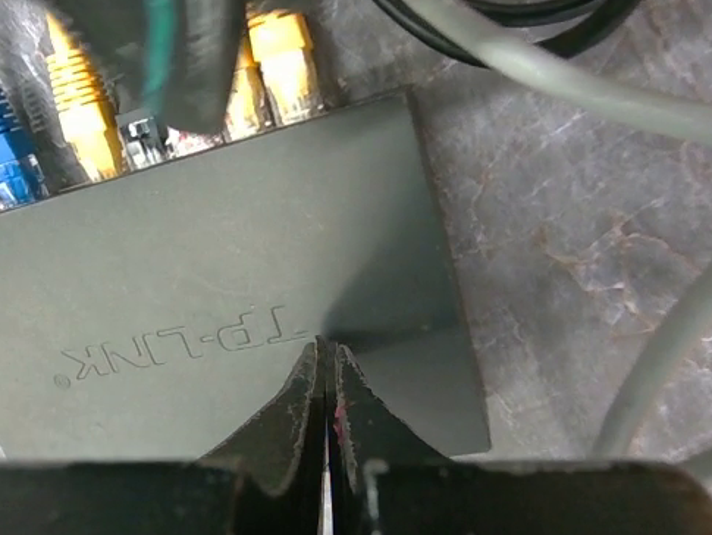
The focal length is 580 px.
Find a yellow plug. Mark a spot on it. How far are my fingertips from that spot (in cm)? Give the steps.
Where the fingertips would meet: at (327, 359), depth ≈ 14.9 cm
Yellow plug: at (84, 108), depth ≈ 15.3 cm
Forward = object depth - fingertip depth = 15.3 - 14.9 = 0.4 cm
Right of the fingertips ≈ -6.5 cm
Down from the fingertips ≈ -6.6 cm
Total distance = sqrt(forward^2 + right^2 + down^2) = sqrt(0.4^2 + (-6.5)^2 + (-6.6)^2) = 9.3 cm
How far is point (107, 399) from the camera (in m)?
0.176
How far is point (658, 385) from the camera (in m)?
0.168
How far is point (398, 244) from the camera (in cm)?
14.2
